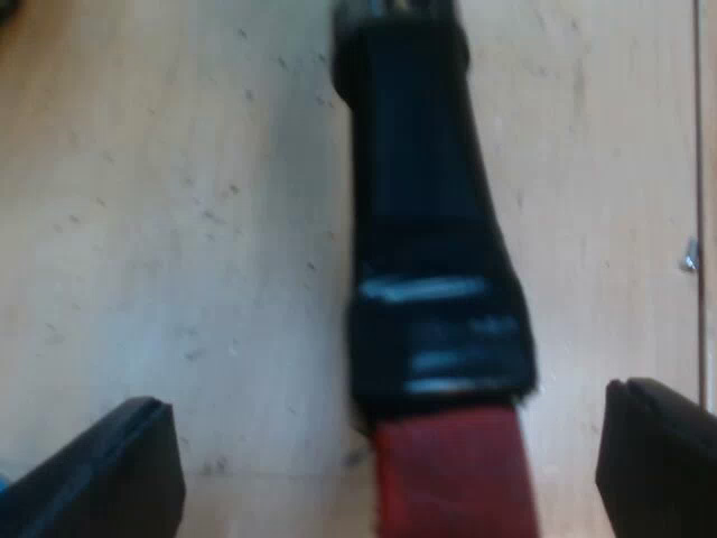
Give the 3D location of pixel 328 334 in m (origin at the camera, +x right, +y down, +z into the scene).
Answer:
(-0.014, 0.017, 0.245)

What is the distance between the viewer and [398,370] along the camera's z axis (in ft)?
0.37

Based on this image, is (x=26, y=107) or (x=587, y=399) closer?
(x=587, y=399)

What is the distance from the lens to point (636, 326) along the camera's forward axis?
9.54 inches

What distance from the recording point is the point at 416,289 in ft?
0.38

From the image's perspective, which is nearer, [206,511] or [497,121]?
[206,511]

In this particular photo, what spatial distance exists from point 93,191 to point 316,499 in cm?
14.4

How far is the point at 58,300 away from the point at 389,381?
0.18 meters

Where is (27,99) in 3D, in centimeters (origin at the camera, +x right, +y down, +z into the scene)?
(-13.7, -7.5, 27.6)

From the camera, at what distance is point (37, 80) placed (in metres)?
0.28

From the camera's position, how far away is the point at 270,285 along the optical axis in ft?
0.82

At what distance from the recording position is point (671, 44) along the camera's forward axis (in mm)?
272

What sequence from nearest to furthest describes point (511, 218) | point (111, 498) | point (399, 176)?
point (111, 498)
point (399, 176)
point (511, 218)

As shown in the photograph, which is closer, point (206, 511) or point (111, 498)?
point (111, 498)

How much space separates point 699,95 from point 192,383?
0.725 ft

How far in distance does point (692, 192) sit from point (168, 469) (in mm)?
219

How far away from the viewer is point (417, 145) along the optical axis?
0.13 meters

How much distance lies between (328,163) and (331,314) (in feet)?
0.20

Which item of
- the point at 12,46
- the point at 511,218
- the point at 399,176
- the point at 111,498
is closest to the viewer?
the point at 111,498

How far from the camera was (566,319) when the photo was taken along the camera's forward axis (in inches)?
9.60

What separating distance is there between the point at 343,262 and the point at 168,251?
6.6cm

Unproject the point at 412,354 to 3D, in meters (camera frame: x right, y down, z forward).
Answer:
(0.008, 0.011, 0.113)

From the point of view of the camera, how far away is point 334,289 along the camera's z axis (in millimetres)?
249
